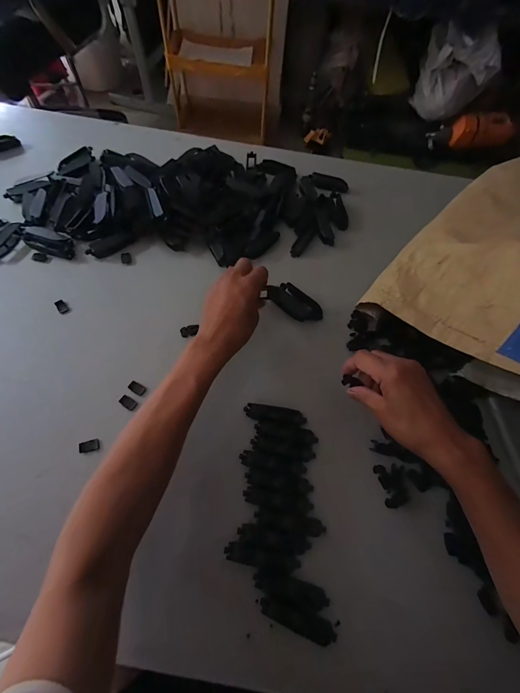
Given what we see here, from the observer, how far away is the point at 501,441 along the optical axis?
0.38 metres

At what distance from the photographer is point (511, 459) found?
0.37 m

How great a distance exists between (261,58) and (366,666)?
167.2cm

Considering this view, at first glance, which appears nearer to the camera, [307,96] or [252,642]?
[252,642]

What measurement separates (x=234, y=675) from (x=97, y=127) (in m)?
0.89

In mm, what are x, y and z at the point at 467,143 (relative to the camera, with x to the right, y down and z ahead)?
(951, -930, 1409)

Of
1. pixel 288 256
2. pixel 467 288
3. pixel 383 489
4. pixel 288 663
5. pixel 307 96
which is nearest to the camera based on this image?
pixel 288 663

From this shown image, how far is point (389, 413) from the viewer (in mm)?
298

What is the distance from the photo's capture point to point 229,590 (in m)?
0.32

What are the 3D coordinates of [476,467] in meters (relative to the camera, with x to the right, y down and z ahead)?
(0.185, 0.103, 0.263)

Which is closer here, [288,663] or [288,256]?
[288,663]

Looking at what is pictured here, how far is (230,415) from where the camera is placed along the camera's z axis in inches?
14.70

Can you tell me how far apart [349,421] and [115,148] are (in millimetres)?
649

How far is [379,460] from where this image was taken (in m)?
0.37

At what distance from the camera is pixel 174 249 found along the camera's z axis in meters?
0.49

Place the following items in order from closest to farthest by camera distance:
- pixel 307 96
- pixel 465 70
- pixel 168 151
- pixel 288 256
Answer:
pixel 288 256, pixel 168 151, pixel 465 70, pixel 307 96

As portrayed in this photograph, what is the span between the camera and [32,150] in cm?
58.9

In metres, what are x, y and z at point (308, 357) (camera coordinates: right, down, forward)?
(0.067, 0.016, 0.423)

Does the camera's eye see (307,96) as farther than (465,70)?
Yes

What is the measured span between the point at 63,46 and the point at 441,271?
1.50 meters

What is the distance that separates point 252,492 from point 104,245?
0.42 meters

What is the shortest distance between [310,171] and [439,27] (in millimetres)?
1214

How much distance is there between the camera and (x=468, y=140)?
4.610 feet
